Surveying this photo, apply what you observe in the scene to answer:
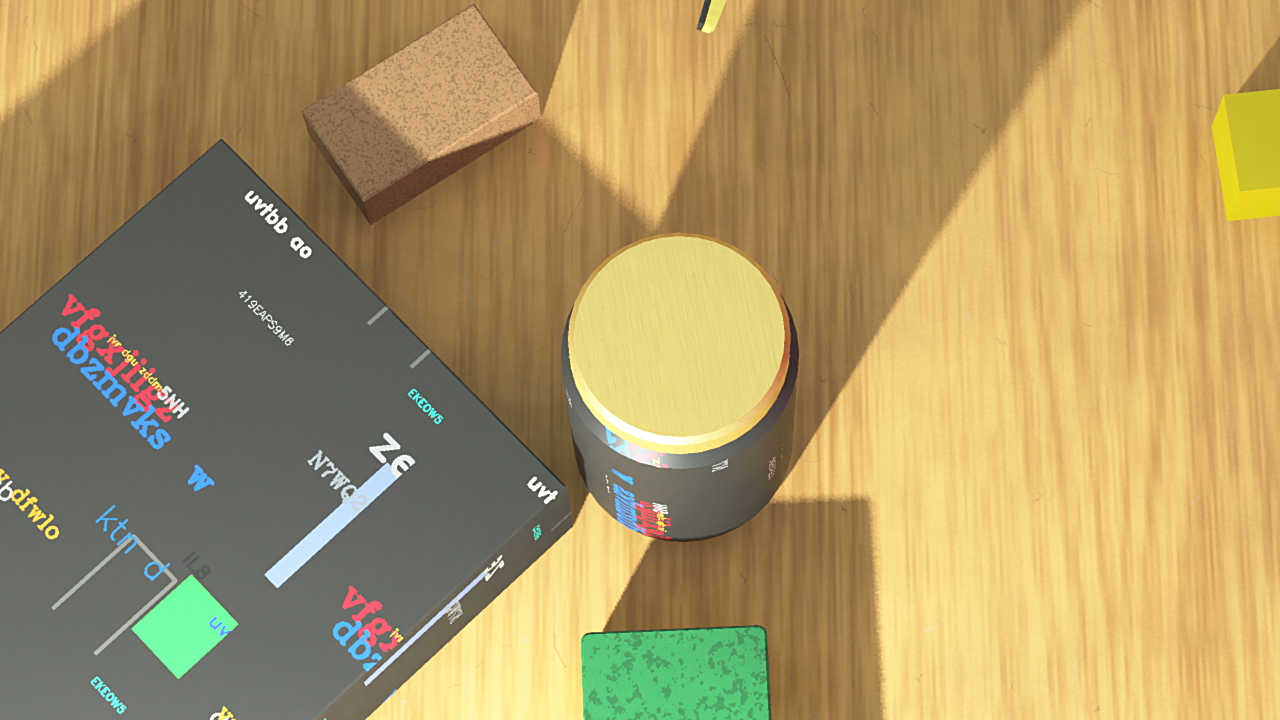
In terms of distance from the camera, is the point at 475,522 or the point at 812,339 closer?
the point at 475,522

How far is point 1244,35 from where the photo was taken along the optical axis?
4.222 ft

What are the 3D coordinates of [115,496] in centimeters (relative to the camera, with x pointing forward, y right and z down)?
(118.4, -18.3, 4.8)

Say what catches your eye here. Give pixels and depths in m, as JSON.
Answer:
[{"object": "jar", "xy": [681, 386], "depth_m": 1.119}]

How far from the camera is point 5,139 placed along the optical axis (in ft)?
4.219

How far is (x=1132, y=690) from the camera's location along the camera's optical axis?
121.4 cm

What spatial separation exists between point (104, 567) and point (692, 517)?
0.674 feet

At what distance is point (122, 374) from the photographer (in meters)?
1.197

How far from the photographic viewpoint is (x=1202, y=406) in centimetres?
124.4

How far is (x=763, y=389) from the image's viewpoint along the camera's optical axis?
111.8cm

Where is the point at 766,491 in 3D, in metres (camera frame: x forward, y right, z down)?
(1.212, 0.045, 0.047)

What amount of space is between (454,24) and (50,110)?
0.159 metres

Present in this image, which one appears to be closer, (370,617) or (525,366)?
(370,617)

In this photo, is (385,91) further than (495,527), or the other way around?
(385,91)

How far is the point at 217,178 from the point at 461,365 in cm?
11.5

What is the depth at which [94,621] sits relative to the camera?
3.843 ft

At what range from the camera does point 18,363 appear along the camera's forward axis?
119.9 cm

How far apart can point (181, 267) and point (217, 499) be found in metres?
0.087
